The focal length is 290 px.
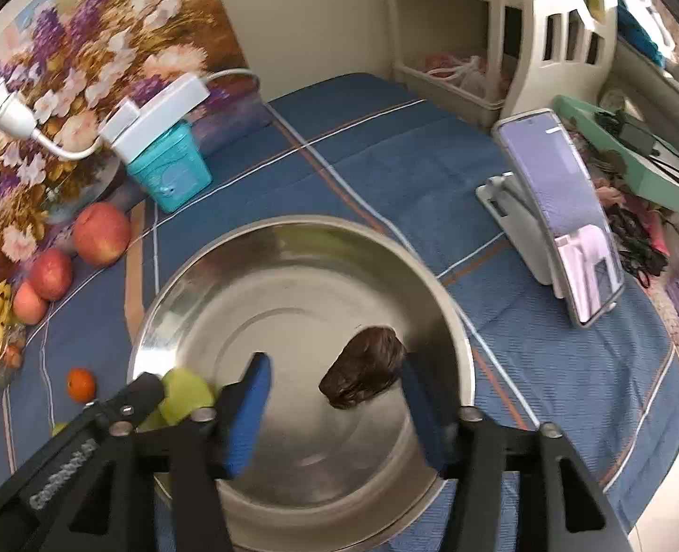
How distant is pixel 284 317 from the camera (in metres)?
0.210

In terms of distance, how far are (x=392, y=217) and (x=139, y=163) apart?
26.0cm

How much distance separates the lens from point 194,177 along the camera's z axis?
0.288m

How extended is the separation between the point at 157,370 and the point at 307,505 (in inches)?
5.83

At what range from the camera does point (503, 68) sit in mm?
261

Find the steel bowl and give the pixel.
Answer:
[429,286]

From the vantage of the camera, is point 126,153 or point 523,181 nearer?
point 523,181

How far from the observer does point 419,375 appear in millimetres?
95

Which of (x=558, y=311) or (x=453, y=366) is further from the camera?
(x=558, y=311)

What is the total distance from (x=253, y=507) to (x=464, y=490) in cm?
16.2

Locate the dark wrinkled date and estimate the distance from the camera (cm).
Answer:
(364, 367), 15.5 cm

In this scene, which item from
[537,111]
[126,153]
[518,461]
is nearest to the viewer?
[518,461]

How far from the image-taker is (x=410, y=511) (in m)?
0.107

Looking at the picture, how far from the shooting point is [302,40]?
0.343 metres

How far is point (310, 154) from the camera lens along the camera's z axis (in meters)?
0.302

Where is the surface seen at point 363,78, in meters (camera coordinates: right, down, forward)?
(0.041, -0.331, 0.402)

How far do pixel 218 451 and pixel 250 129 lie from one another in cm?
39.2

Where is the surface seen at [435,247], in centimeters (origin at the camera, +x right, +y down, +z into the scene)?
(7.5, -2.3, 21.8)

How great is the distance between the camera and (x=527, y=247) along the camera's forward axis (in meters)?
0.201
